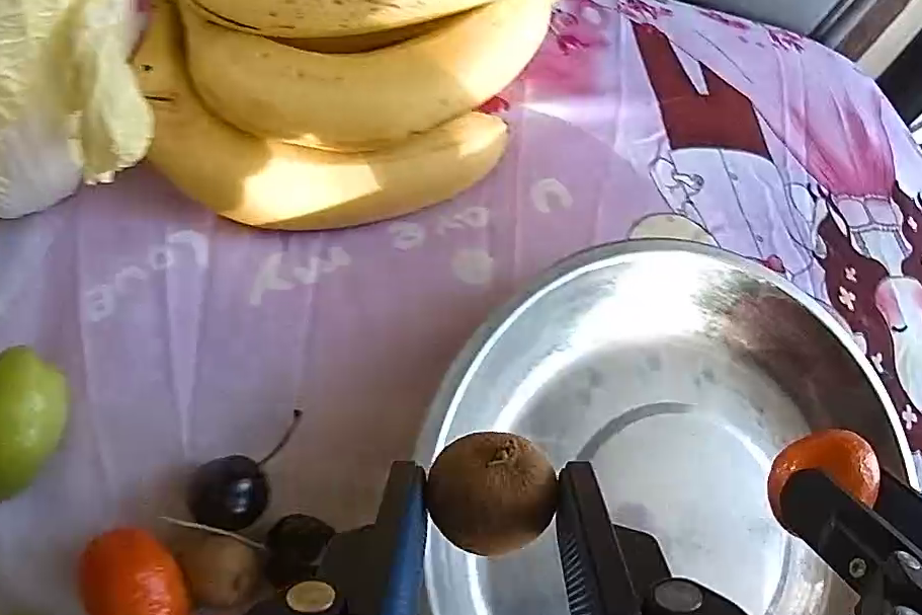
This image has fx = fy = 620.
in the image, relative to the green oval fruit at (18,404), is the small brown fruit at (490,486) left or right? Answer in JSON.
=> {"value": "right"}
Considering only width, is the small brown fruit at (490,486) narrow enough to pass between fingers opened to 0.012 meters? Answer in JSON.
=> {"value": false}
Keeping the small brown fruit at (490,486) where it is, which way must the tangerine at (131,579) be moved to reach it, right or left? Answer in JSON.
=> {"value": "right"}
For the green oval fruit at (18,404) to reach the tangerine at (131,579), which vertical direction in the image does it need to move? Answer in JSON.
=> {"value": "down"}
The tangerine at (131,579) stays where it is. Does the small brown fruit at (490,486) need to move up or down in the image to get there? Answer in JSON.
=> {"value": "down"}
